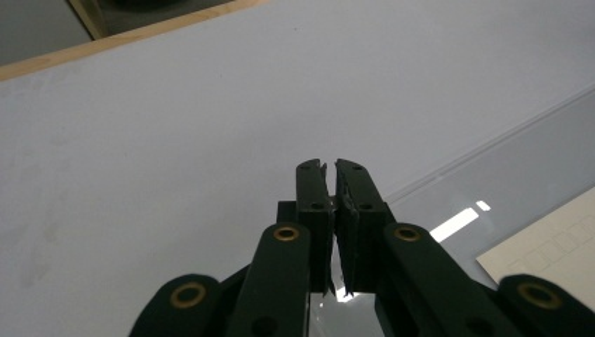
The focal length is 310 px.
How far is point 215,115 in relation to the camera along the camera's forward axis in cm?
21.2

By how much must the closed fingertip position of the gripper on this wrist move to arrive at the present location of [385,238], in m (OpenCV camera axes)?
(0.011, 0.009, -0.043)

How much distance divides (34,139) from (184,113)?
101 mm

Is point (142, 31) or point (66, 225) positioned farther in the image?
point (142, 31)

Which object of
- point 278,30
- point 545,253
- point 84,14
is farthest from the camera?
point 84,14

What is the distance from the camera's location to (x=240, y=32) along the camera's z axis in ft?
0.881

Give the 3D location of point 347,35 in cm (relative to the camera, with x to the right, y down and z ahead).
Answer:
(4.2, -11.4, 26.1)

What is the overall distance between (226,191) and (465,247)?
131mm

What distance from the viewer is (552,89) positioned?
8.55 inches

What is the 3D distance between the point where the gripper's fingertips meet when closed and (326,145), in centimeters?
8.4

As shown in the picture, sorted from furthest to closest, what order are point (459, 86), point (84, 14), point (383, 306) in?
point (84, 14) → point (459, 86) → point (383, 306)

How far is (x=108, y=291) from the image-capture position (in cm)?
14.7

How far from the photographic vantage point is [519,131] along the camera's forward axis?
196 mm

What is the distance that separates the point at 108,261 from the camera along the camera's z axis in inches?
6.11

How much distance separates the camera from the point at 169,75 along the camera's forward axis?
239mm

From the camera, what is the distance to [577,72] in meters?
0.226

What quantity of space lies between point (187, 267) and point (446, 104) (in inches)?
7.66

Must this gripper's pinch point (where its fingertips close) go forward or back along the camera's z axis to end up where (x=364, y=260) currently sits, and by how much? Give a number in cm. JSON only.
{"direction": "back", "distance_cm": 3.5}

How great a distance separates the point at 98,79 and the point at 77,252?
146mm

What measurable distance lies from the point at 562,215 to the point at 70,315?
0.826ft

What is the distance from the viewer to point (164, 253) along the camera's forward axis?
0.157 metres

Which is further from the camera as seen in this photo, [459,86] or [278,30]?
[278,30]

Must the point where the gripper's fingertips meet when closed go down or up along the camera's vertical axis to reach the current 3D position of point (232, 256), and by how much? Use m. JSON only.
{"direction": "down", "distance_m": 0.037}

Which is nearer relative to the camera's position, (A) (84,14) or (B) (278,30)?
(B) (278,30)

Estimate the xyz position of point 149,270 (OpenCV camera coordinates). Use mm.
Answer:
(-75, 51, 152)

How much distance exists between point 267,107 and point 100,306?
5.87 inches

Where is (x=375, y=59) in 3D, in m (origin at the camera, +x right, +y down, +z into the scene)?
(0.062, -0.087, 0.242)
